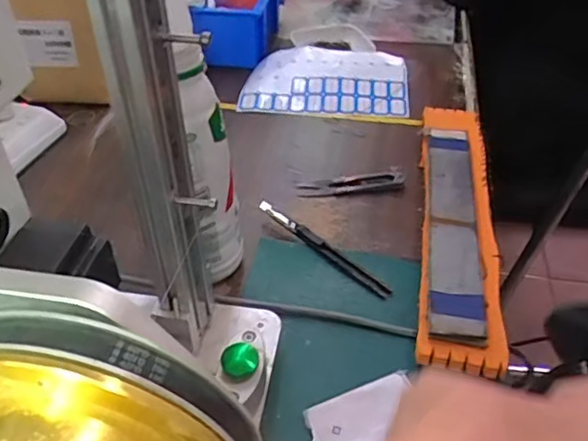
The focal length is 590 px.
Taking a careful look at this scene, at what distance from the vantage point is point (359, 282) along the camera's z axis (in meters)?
0.472

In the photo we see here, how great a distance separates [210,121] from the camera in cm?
39.0

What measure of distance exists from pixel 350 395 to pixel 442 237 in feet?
0.523

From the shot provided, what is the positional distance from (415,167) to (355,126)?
94mm

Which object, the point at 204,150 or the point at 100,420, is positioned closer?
the point at 100,420

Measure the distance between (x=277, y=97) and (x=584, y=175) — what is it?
1.495 feet

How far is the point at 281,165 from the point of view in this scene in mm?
599

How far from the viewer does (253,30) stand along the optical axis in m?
0.719

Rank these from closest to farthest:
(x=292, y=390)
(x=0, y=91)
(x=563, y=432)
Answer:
1. (x=563, y=432)
2. (x=0, y=91)
3. (x=292, y=390)

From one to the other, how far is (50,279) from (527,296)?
1346mm

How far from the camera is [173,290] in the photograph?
0.364 meters

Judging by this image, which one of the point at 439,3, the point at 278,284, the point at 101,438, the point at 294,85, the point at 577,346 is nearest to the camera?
the point at 101,438

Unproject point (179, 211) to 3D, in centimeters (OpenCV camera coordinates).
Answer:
(-6.5, -0.5, 33.2)

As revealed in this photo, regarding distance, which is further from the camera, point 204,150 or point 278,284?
point 278,284

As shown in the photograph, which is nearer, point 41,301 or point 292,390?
point 41,301

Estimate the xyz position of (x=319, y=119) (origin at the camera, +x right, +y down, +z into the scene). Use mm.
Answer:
(29, -115, 666)

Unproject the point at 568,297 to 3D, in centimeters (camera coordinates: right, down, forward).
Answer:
(63.9, 18.0, 135.8)

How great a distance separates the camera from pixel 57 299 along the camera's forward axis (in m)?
0.185

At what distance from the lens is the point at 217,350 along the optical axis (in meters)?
0.406

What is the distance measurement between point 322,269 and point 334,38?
418 mm

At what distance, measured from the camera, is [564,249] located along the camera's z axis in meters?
1.289

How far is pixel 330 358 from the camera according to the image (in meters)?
0.421

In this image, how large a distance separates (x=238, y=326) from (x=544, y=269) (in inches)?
43.14
